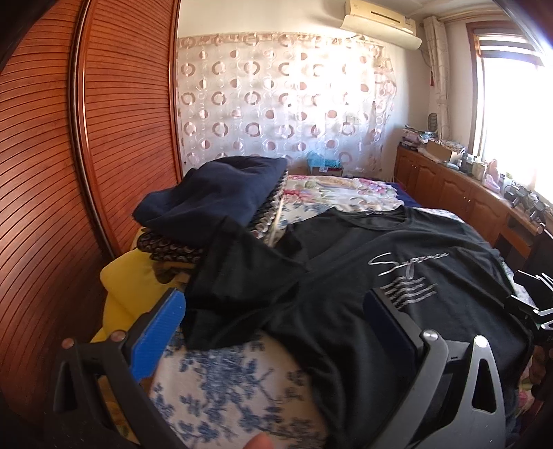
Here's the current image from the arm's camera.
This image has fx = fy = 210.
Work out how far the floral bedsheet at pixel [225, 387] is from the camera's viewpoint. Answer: 15.6 cm
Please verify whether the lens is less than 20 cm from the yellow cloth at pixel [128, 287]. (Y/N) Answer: N
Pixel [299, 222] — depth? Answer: 40.6 cm
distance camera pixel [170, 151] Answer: 103.0 cm
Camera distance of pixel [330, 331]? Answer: 21.0 cm
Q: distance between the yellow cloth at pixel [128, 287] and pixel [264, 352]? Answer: 28.7 cm
